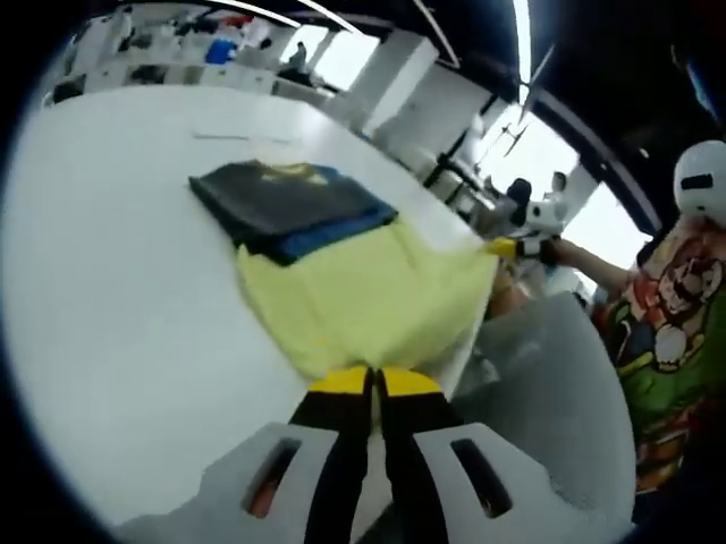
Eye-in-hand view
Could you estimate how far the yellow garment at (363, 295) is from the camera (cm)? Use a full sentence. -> Measured from the camera, the yellow garment at (363, 295) is 27.6 centimeters away.
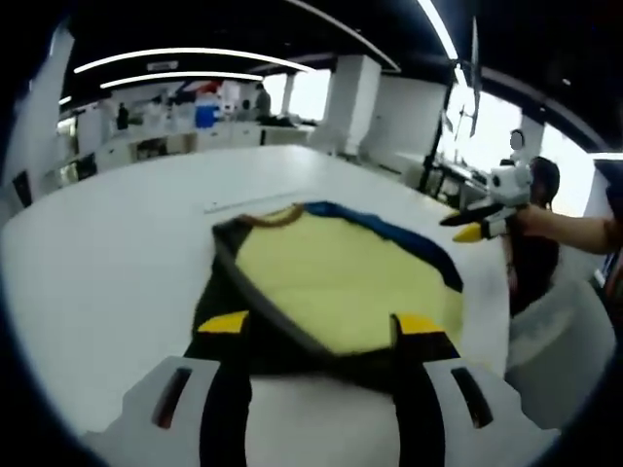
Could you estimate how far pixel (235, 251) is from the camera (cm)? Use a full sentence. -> Measured from the camera, pixel (235, 251) is 28.4 centimeters away.
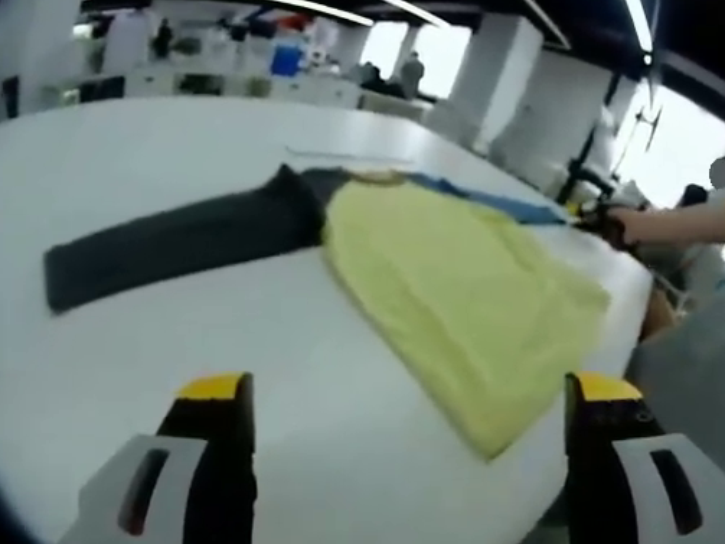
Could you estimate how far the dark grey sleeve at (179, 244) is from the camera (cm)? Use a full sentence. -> Measured from the camera, the dark grey sleeve at (179, 244) is 25.2 centimeters away.
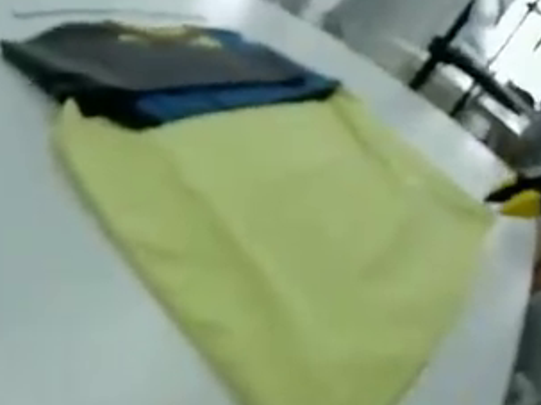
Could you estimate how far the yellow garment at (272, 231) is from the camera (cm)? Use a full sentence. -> Measured from the camera, the yellow garment at (272, 231) is 20.3 centimeters away.
